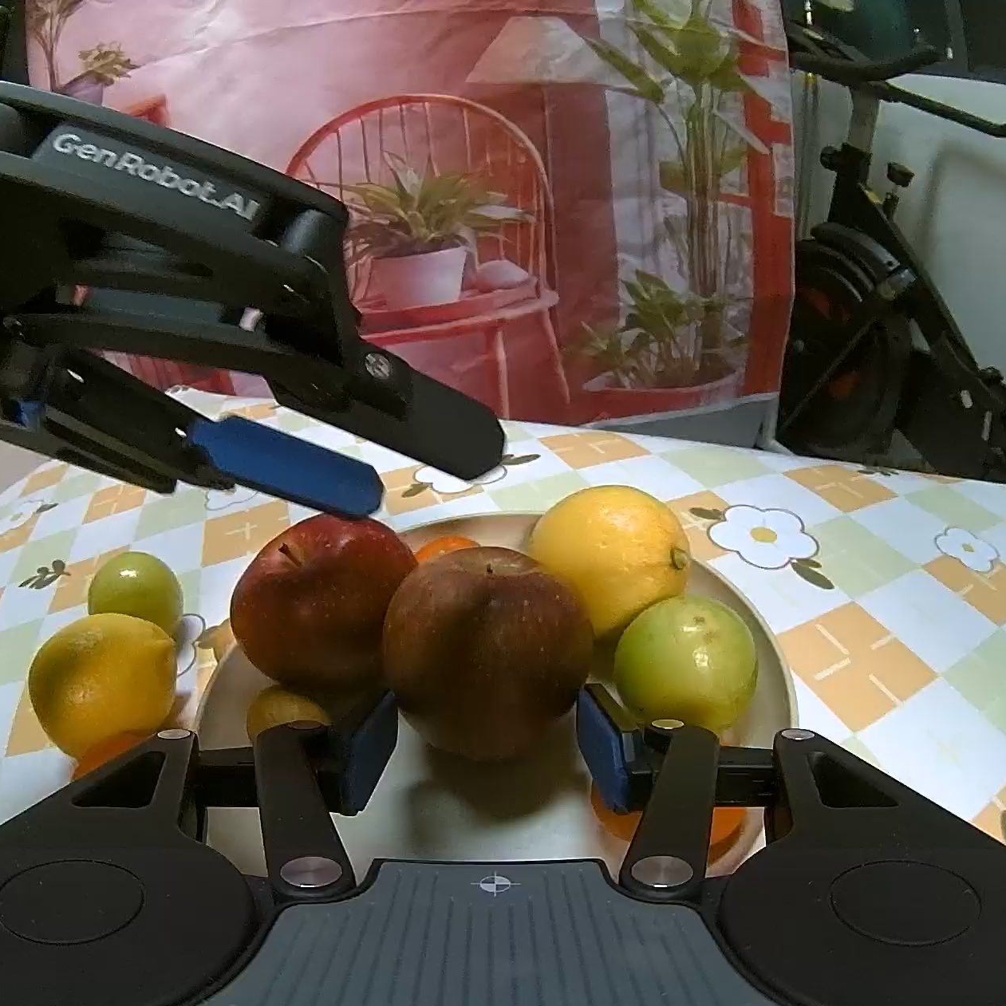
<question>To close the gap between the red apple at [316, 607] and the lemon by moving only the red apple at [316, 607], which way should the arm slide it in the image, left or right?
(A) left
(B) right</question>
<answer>A</answer>
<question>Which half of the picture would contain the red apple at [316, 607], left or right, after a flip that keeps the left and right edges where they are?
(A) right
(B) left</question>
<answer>B</answer>
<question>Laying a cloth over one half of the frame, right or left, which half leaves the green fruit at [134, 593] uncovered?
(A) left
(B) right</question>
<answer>B</answer>
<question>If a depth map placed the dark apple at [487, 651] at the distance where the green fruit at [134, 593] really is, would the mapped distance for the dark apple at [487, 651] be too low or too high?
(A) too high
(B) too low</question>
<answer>A</answer>
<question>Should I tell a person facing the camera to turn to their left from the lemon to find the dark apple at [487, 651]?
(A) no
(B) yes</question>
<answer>B</answer>
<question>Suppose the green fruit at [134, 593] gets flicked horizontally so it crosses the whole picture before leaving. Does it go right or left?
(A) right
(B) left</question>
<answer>A</answer>
